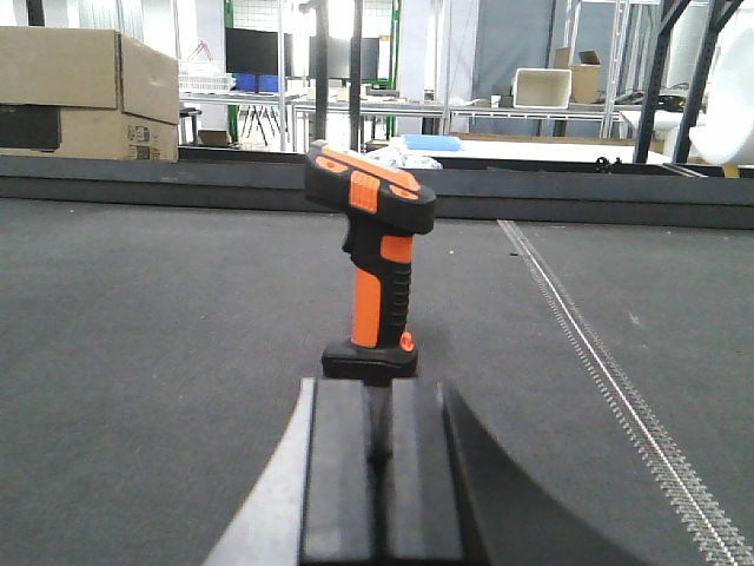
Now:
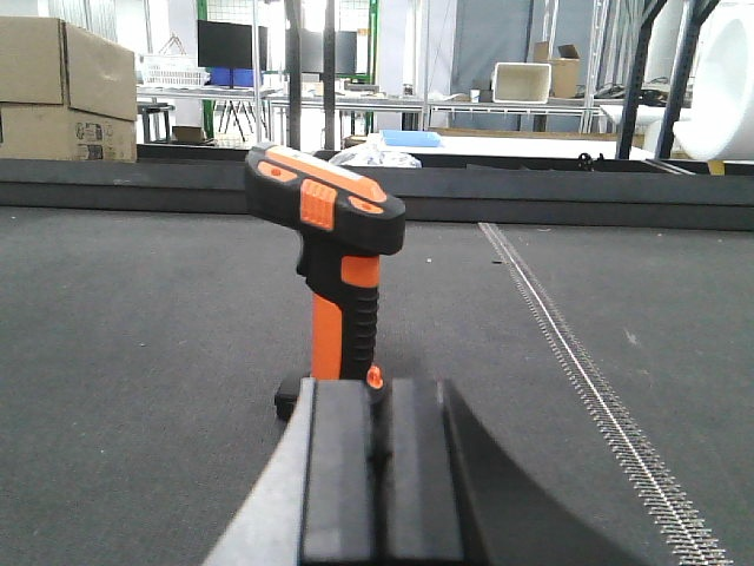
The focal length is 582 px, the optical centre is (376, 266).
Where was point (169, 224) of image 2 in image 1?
[212, 218]
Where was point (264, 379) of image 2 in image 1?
[310, 345]
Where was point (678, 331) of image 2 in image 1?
[677, 315]
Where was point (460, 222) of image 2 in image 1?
[480, 219]
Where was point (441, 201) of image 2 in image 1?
[462, 199]
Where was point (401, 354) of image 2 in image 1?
[428, 328]
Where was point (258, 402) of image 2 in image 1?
[307, 362]
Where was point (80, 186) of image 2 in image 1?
[131, 184]
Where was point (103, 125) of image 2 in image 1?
[150, 128]
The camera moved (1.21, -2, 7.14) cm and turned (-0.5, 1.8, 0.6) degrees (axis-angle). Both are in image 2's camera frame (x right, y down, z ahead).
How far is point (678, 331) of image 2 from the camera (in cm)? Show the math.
Match in image 1: (677, 315)
Lens distortion: small
Without the rotation = (677, 315) rotated by (0.5, -1.8, -0.6) degrees = (654, 306)
Shift in y = 306 - 331 = -25 px
Pixels from centre = 306 - 266 = 40 px
Depth = (focal length * move down - pixels from centre * move ahead) / shift = (582 * (-2) - 40 * 7.14) / (-25) = (-1164 - 285.6) / (-25) = -1449.6 / (-25) = 58.0 cm
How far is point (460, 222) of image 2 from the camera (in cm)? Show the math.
Match in image 1: (480, 219)
Lens distortion: small
Without the rotation = (480, 219) rotated by (0.5, -1.8, -0.6) degrees = (461, 213)
Shift in y = 213 - 222 = -9 px, too small to triangulate
Depth: about 95.6 cm
